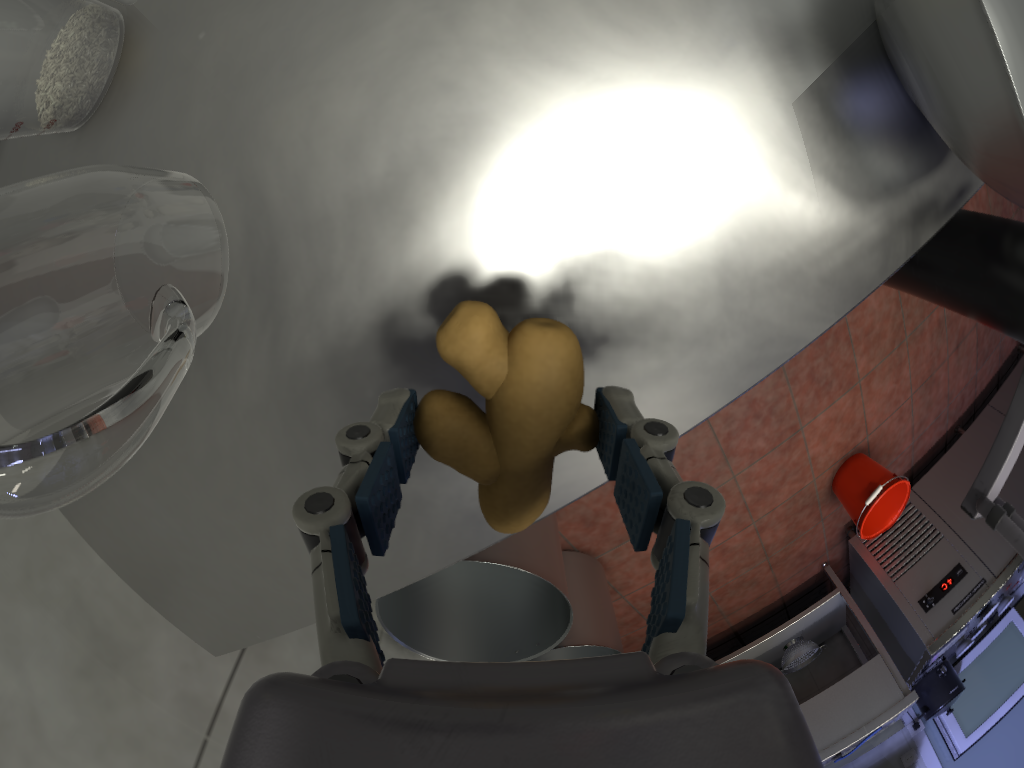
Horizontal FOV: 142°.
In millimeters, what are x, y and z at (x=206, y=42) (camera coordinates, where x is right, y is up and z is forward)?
(-179, 200, 135)

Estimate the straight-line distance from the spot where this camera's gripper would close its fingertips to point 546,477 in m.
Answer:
0.022

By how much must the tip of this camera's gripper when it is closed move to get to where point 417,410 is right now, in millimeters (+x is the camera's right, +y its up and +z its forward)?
(-31, 8, 3)

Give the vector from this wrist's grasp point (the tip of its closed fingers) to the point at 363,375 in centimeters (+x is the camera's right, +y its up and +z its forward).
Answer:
(-8.2, 2.2, 8.3)

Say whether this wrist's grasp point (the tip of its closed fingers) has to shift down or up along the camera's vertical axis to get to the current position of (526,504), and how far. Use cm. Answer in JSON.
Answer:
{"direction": "down", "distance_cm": 2.6}

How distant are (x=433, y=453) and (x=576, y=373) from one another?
5.6 centimetres

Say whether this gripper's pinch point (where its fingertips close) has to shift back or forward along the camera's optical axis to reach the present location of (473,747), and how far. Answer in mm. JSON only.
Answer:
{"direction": "back", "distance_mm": 106}

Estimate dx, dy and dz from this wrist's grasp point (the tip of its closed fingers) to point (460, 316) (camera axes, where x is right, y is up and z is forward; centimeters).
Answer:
(-1.4, 3.8, -1.6)

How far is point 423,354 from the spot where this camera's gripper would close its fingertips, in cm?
9.7

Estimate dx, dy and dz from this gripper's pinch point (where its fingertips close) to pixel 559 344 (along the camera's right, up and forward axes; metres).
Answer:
(0.016, 0.029, -0.018)

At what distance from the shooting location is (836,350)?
1072 millimetres

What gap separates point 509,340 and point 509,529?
0.248ft

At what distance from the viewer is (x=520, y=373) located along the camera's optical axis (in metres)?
0.124

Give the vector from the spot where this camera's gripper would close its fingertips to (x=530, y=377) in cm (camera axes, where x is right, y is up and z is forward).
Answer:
(0.7, 2.0, -1.6)

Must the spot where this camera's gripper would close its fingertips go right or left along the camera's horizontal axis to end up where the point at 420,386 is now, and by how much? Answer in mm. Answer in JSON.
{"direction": "left", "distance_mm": 49}

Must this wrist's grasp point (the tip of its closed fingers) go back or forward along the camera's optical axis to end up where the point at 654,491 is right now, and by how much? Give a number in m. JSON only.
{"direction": "back", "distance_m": 0.043}

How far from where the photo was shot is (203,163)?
0.549ft

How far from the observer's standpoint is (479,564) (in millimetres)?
1234

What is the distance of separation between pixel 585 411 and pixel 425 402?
0.054m

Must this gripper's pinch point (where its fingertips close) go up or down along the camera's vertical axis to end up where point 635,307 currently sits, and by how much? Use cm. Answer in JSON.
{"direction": "up", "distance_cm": 5.8}
